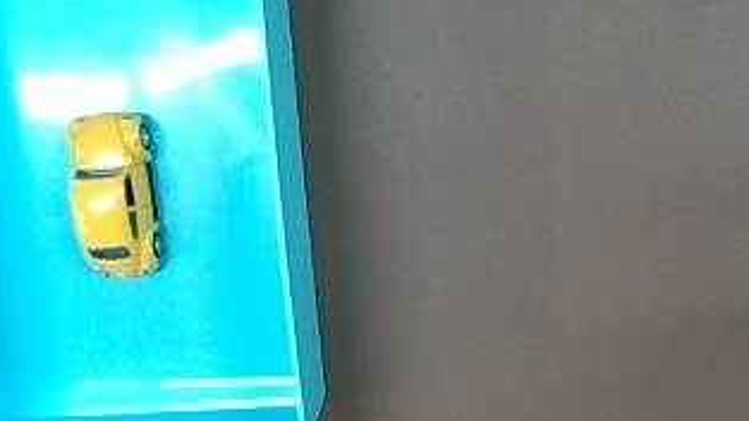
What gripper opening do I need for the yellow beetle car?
Around 4.9 cm
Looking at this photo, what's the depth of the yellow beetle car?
Around 56.9 cm
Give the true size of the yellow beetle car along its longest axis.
Around 10.1 cm
